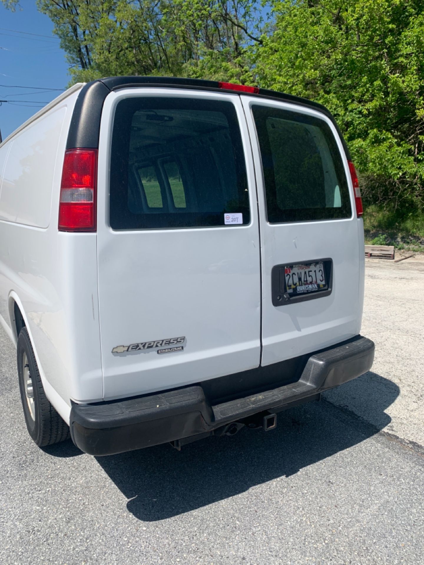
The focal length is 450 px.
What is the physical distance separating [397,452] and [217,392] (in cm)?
140

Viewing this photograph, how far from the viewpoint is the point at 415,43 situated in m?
10.9

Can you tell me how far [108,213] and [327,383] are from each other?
68.5 inches

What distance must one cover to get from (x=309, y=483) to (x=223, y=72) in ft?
75.0

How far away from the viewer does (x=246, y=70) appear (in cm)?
2083

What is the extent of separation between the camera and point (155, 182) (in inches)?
102

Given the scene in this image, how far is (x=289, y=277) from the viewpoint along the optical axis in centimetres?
279

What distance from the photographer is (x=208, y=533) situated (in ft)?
7.78

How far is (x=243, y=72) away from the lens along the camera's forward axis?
839 inches

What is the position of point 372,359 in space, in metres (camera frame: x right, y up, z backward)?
(1.14, -0.55, -3.21)

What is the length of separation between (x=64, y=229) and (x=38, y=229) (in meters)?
0.42

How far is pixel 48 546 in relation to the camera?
90.2 inches

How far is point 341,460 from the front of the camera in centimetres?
302

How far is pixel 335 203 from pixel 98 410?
6.76ft

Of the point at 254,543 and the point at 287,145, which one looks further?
the point at 287,145

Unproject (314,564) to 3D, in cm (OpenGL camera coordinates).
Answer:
(49, -134, -215)

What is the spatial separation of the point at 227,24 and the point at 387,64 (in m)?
16.5

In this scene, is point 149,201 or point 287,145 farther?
point 287,145

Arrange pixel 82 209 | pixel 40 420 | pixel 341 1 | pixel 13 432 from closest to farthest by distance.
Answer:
pixel 82 209 < pixel 40 420 < pixel 13 432 < pixel 341 1

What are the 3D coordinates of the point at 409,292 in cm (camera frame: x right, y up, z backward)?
(338, -18, -777)

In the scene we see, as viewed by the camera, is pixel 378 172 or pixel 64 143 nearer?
pixel 64 143

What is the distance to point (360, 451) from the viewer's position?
3111 millimetres

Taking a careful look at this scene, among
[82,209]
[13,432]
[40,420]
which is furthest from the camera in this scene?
[13,432]
